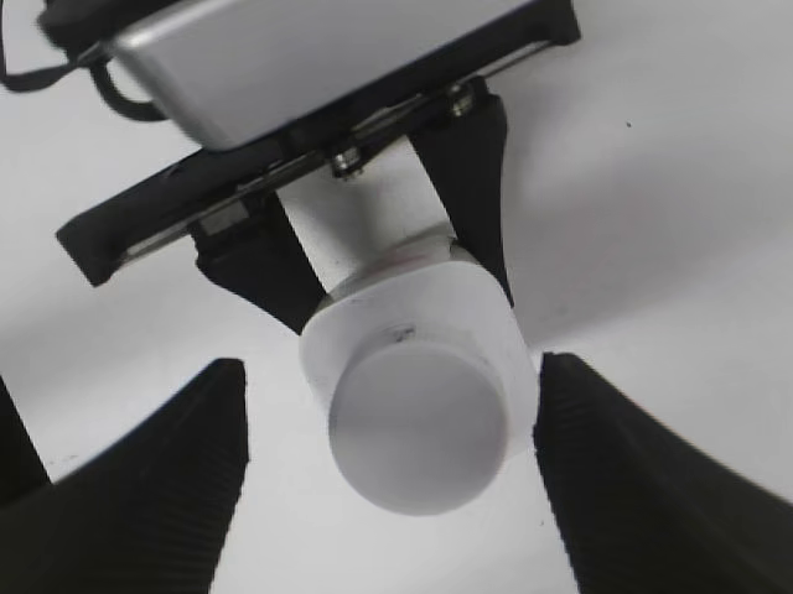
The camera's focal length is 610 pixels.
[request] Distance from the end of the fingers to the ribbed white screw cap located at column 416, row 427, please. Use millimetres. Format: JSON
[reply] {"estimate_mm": 11}
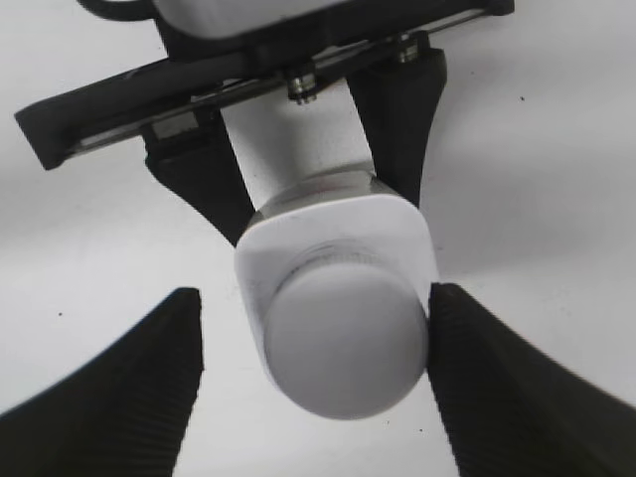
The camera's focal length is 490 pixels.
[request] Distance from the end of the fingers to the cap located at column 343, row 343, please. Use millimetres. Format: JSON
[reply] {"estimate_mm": 14}
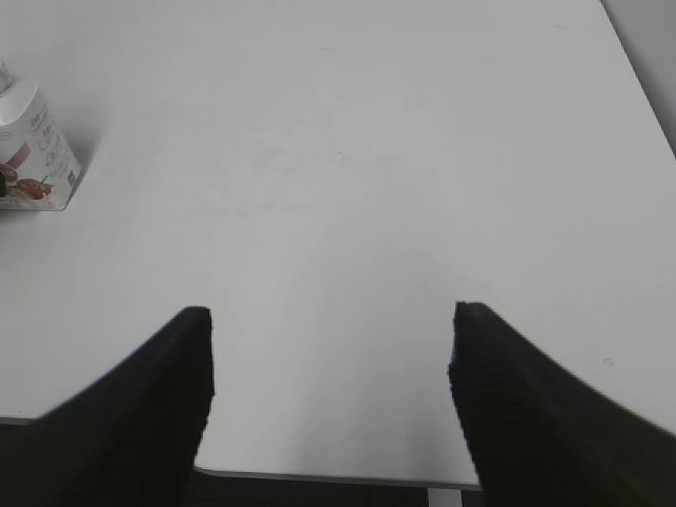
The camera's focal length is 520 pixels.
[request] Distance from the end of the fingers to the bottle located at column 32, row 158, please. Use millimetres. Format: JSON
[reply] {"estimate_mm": 354}
